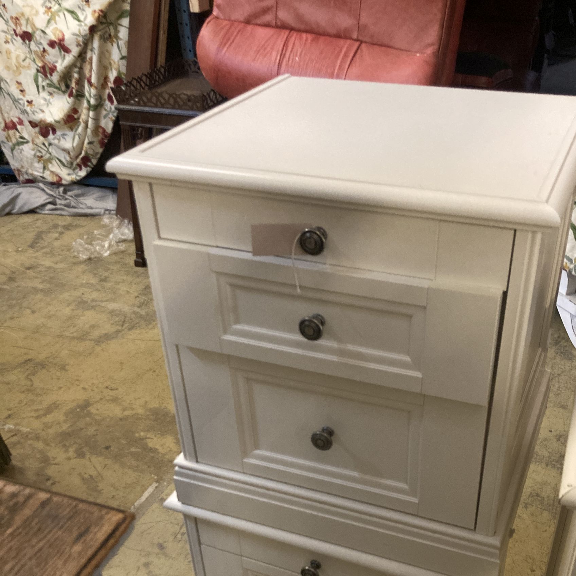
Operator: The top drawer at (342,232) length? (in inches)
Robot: I'd say 16.0 inches.
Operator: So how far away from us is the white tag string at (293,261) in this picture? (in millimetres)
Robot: The white tag string at (293,261) sits about 1155 millimetres away.
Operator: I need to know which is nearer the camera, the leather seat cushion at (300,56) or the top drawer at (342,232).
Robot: The top drawer is nearer.
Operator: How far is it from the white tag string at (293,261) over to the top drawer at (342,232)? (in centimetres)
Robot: I'd say 6.9 centimetres.
